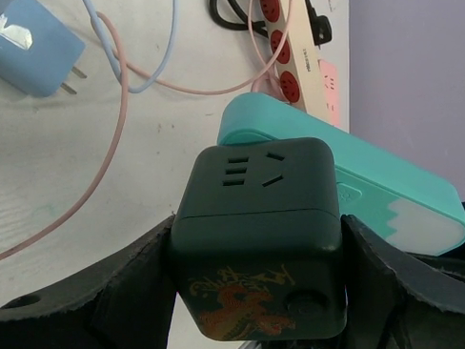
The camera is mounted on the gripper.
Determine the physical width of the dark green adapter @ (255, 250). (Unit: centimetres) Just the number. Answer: 5.2
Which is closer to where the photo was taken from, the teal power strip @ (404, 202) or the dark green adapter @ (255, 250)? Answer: dark green adapter
